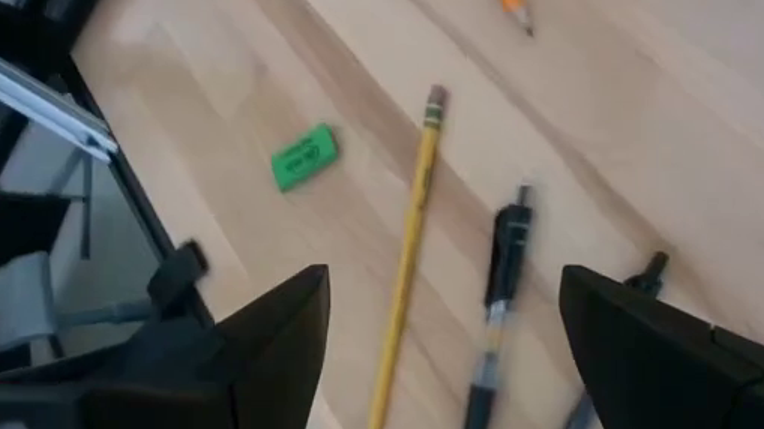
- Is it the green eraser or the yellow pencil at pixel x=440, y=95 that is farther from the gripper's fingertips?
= green eraser
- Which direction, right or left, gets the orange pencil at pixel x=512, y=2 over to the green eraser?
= left
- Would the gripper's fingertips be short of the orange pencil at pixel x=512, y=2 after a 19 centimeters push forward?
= no
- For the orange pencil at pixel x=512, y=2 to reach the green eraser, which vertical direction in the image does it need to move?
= down
